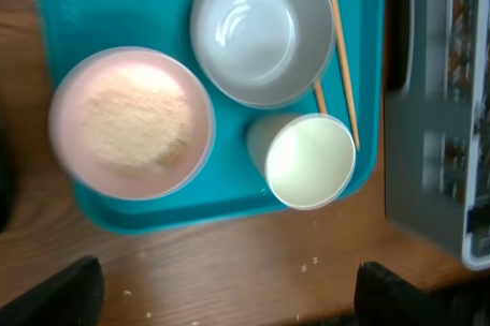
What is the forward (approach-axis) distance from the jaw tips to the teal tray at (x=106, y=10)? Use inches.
approx. 9.4 in
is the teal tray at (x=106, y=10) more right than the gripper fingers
no
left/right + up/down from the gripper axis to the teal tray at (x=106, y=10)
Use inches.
left: 4.0 in, up: 2.0 in
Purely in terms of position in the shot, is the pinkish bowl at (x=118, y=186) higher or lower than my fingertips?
higher
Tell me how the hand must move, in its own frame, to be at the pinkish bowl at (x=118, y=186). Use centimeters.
left: 9.3 cm, down: 8.2 cm, forward: 17.8 cm
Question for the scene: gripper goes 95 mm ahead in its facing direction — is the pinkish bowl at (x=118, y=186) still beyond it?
yes
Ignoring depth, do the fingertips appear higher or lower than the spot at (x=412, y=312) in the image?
higher
